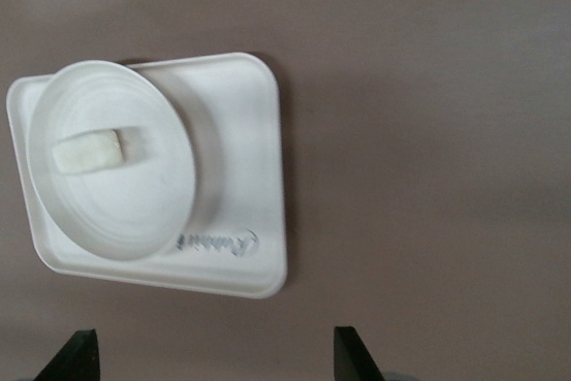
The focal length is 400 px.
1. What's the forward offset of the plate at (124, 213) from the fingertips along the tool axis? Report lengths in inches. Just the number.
10.4
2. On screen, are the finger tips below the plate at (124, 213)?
yes
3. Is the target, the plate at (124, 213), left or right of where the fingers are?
left
